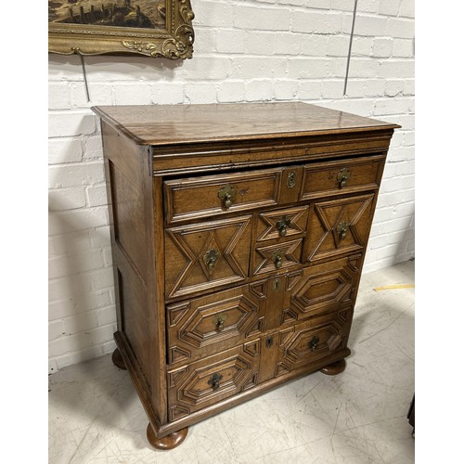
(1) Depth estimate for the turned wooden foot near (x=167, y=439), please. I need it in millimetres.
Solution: 2123 millimetres
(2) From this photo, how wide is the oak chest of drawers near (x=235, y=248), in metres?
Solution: 0.846 metres
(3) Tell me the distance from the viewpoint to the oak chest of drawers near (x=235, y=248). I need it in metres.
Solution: 1.903 metres
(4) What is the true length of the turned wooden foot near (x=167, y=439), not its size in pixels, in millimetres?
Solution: 126 millimetres
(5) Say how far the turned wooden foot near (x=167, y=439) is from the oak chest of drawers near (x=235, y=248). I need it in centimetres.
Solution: 74.5 centimetres
